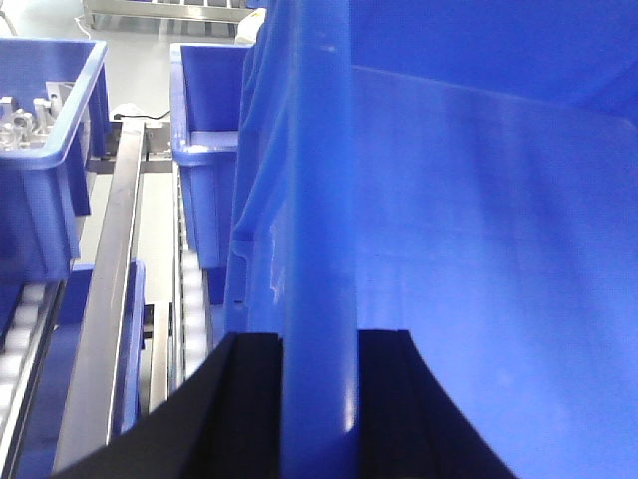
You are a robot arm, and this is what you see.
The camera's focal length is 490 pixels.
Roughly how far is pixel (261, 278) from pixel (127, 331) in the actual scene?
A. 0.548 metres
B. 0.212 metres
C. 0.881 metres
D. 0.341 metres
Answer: D
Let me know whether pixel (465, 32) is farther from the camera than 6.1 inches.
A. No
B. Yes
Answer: B
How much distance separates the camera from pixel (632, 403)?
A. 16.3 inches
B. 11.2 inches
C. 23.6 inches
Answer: B
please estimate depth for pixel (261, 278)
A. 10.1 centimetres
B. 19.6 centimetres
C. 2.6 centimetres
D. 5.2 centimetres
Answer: B
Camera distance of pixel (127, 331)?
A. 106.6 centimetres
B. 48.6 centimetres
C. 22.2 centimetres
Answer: B
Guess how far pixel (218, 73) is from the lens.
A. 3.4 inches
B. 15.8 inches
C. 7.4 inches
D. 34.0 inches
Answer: D
